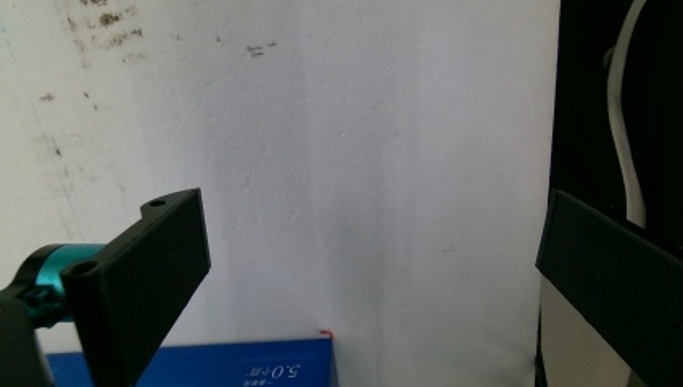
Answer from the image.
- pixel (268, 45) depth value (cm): 19
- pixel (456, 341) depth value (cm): 25
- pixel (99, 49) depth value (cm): 19
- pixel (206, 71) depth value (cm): 20
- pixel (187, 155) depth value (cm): 21
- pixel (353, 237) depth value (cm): 23
